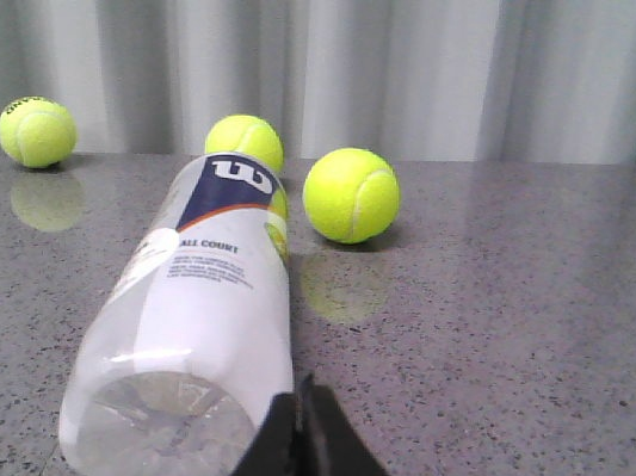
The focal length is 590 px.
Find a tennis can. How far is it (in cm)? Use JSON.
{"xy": [191, 323], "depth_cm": 18.3}
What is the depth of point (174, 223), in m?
0.249
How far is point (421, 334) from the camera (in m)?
0.313
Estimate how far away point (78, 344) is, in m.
0.293
